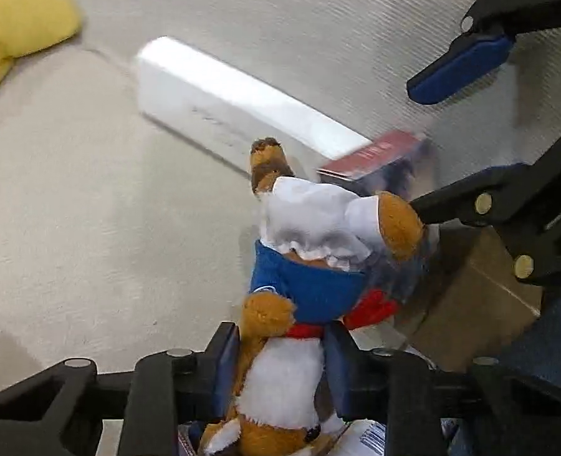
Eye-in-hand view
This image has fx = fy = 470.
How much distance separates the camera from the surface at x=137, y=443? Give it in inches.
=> 2.6
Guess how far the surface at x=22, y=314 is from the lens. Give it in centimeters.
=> 21.7
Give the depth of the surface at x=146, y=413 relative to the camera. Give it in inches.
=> 3.0
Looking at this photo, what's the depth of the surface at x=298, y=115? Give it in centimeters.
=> 21.8
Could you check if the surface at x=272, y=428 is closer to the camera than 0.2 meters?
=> yes
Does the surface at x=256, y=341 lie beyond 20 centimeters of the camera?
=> no
